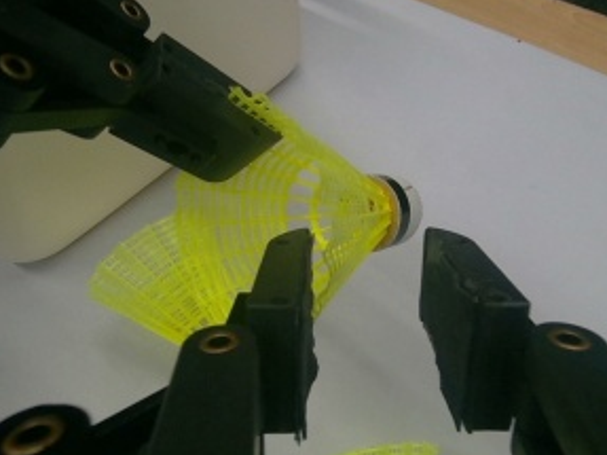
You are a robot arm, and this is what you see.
Q1. Could you estimate how far pixel (451, 261) is from the camera in centimeters? Roughly is fine.
A1. 9 cm.

Q2. Which is the closer of the two, pixel (299, 415) or pixel (125, 384)?
A2. Pixel (299, 415).

Q3. How far does the camera sit from pixel (117, 100) in centimeters? Roughly is fine.
A3. 10 cm.

Q4. Say the depth of pixel (553, 208). Measure in centimeters. Roughly is fine.
A4. 26 cm.

Q5. How far does the camera sit from pixel (529, 62) in centimeters? Roughly is fine.
A5. 33 cm.

